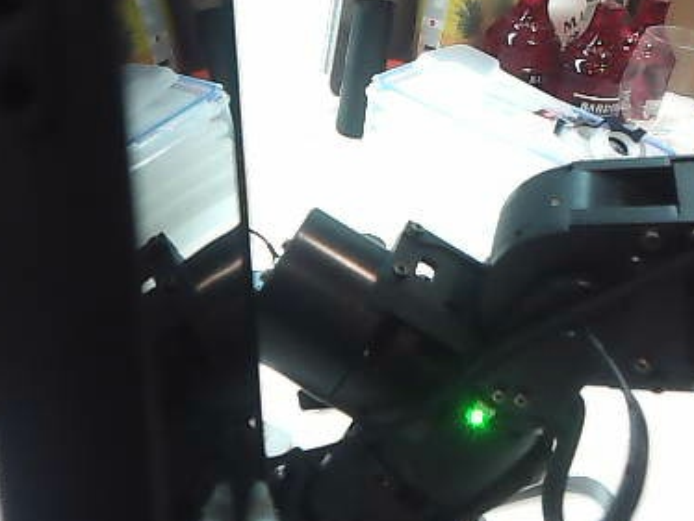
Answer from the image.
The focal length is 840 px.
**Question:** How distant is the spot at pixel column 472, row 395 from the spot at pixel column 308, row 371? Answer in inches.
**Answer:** approx. 2.2 in

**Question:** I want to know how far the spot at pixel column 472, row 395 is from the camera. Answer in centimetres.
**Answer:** approx. 27.9 cm

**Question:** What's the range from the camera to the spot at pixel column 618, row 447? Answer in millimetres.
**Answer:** approx. 646 mm

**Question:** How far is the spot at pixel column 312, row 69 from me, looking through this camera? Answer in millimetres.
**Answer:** approx. 1151 mm

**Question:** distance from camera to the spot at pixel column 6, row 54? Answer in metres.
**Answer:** approx. 0.061 m

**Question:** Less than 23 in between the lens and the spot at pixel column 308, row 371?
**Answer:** yes

